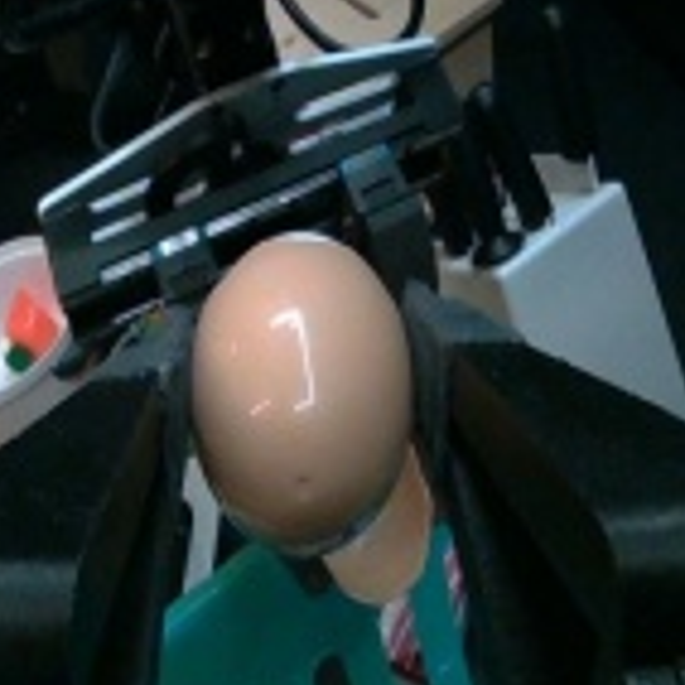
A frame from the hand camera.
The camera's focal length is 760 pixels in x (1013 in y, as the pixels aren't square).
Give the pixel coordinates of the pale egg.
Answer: x=311, y=388
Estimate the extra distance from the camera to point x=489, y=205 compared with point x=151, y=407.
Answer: 23.3 cm
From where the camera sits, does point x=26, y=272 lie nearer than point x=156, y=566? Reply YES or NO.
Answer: NO
